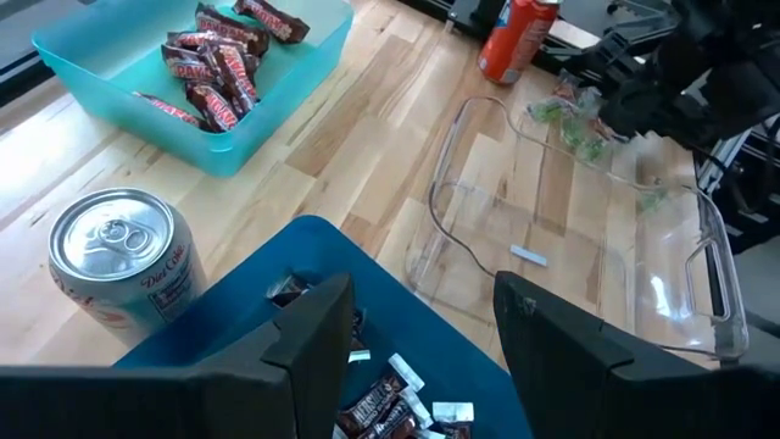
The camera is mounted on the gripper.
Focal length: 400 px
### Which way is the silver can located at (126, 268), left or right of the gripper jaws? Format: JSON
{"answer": "left"}

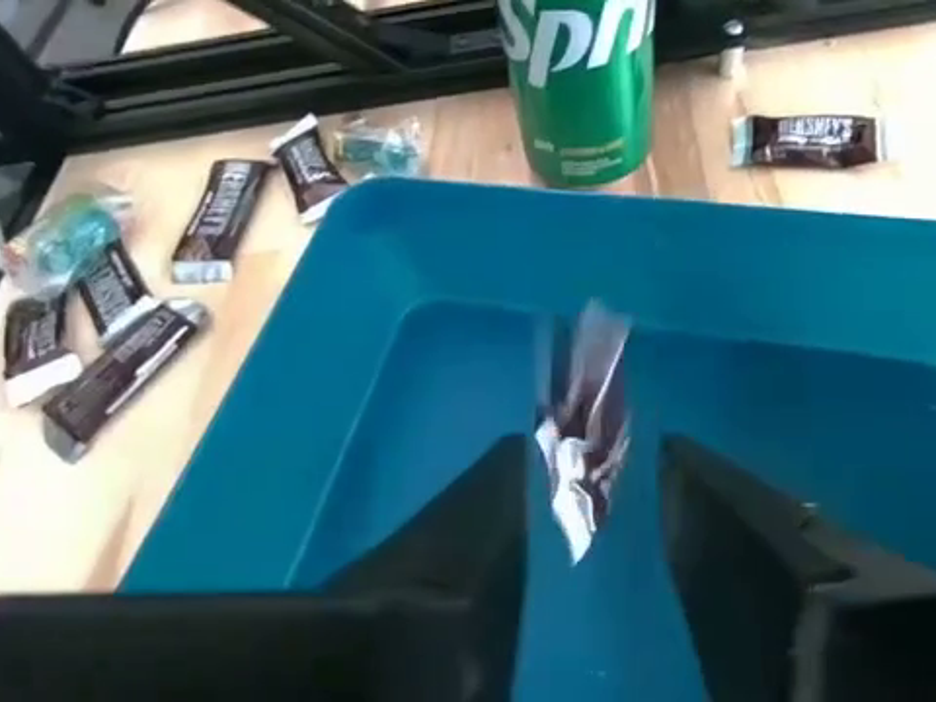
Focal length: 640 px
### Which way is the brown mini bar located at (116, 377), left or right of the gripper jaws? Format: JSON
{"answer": "left"}

